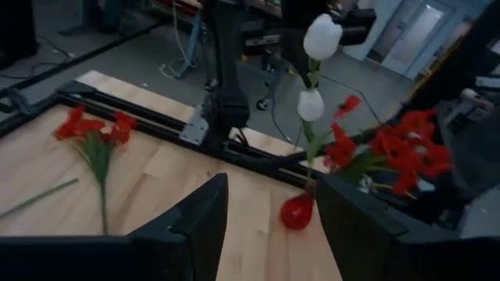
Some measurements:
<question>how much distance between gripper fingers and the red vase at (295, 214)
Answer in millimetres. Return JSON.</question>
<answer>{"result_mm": 441}</answer>
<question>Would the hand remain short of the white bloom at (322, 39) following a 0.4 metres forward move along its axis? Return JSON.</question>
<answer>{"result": false}</answer>
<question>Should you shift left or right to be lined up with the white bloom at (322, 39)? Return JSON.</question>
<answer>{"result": "right"}</answer>
